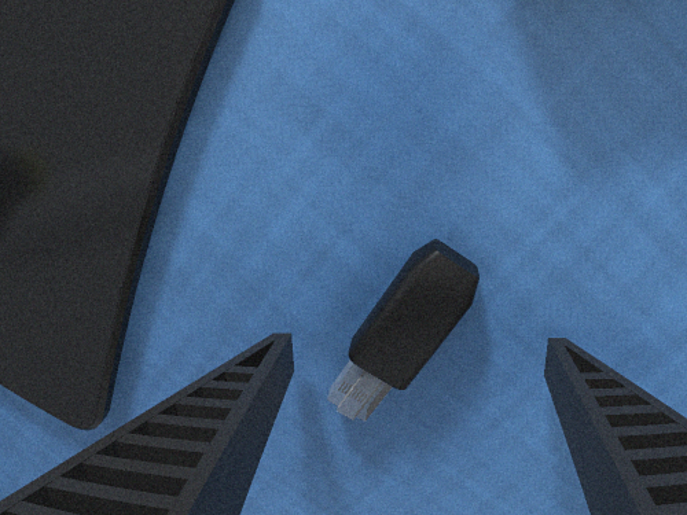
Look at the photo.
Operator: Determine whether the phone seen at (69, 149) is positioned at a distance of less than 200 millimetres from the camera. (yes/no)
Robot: yes
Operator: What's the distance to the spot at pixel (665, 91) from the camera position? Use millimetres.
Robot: approx. 119 millimetres
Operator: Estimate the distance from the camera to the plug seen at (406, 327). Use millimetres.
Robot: approx. 132 millimetres
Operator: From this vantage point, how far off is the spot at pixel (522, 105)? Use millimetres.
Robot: approx. 126 millimetres
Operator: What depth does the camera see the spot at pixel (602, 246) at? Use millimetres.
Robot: approx. 133 millimetres
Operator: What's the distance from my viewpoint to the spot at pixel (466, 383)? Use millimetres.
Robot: approx. 150 millimetres
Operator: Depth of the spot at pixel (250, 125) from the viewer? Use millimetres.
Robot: approx. 136 millimetres
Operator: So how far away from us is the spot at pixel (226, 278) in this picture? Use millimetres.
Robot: approx. 150 millimetres
